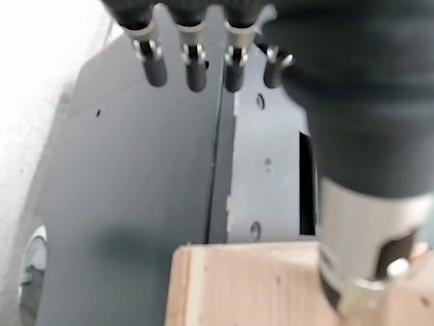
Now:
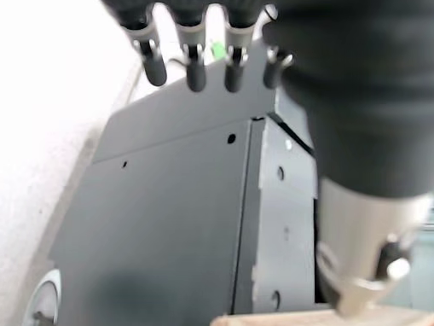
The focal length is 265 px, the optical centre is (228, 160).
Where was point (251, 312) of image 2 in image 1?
[224, 243]
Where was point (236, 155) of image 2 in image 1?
[209, 84]
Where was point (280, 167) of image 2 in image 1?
[259, 95]
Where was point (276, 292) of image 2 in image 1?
[256, 223]
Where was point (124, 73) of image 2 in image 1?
[94, 18]
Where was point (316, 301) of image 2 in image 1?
[302, 233]
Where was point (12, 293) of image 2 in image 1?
[4, 251]
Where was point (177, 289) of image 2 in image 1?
[154, 228]
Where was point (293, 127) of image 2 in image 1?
hidden
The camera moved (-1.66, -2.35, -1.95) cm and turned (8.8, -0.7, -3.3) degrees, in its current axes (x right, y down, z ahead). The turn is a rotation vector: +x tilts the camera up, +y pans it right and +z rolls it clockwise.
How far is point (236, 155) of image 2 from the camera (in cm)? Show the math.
In image 1: (209, 84)
Lens distortion: small
With the camera's turn undone = (209, 84) rotated by (-8.8, 0.7, 3.3) degrees = (216, 126)
Disparity in y = 126 - 155 = -29 px
Pixels from centre = 126 - 160 = -34 px
Depth = (focal length × move down - pixels from centre × move ahead) / disparity = (265 × (-2.35) - (-34) × (-1.95)) / (-29) = (-622.75 - 66.3) / (-29) = -689.05 / (-29) = 23.8 cm
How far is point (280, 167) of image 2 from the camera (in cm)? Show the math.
In image 1: (259, 95)
Lens distortion: small
With the camera's turn undone = (259, 95) rotated by (-8.8, 0.7, 3.3) degrees = (264, 139)
Disparity in y = 139 - 167 = -28 px
Pixels from centre = 139 - 160 = -21 px
Depth = (focal length × move down - pixels from centre × move ahead) / disparity = (265 × (-2.35) - (-21) × (-1.95)) / (-28) = (-622.75 - 40.95) / (-28) = -663.7 / (-28) = 23.7 cm
